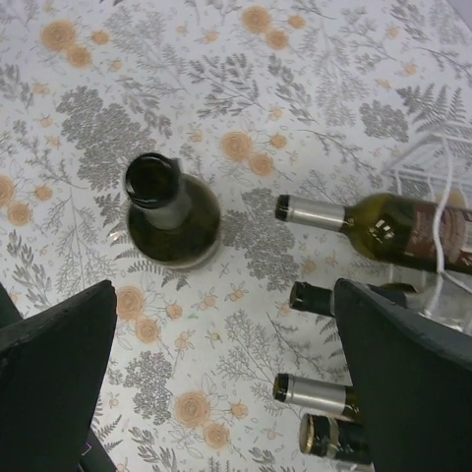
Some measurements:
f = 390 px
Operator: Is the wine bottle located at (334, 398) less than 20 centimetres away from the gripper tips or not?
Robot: no
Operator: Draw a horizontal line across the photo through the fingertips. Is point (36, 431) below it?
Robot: yes
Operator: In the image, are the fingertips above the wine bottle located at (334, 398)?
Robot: yes
